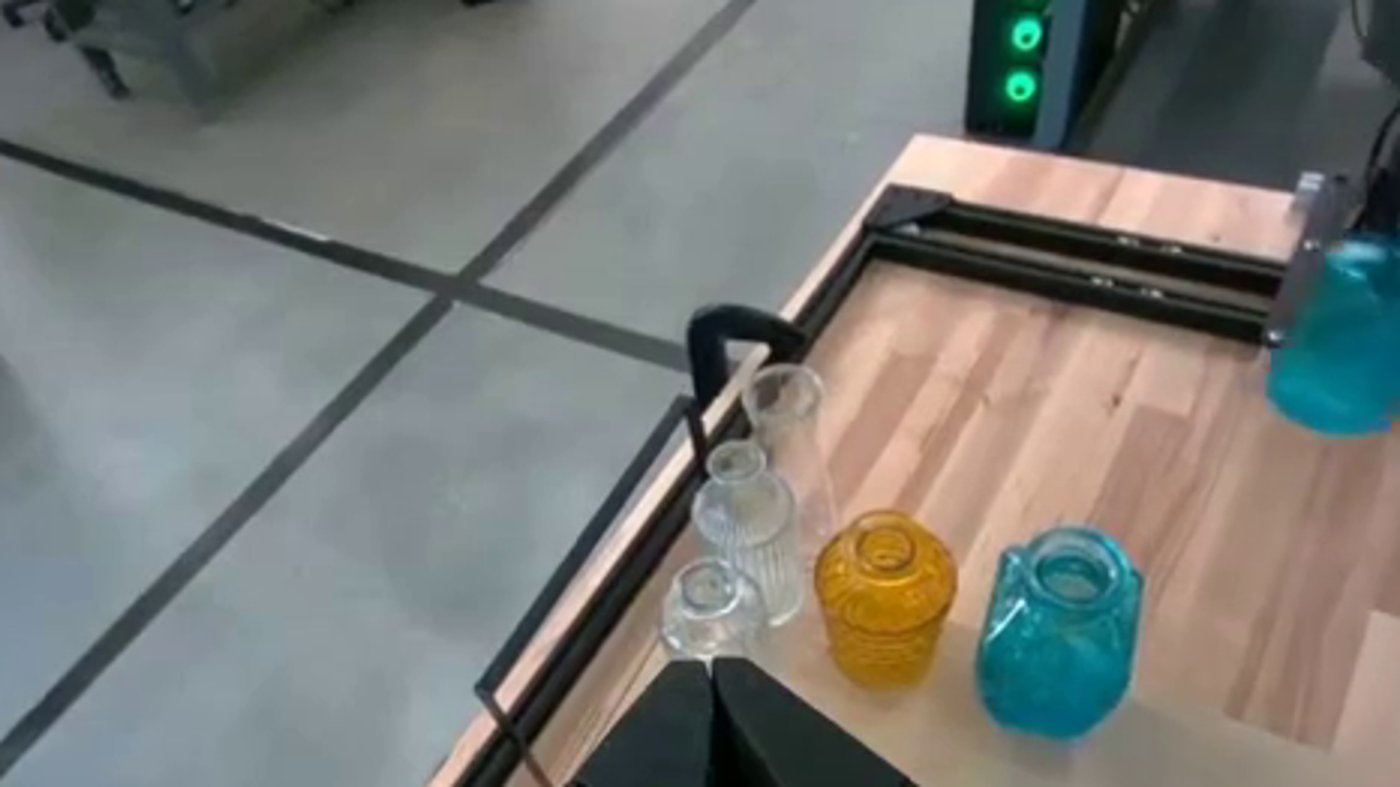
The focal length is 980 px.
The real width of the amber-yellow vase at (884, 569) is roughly 7 cm.
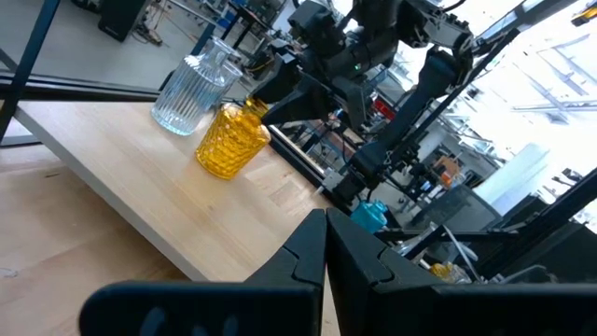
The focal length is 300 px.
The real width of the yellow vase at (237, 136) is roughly 7 cm.
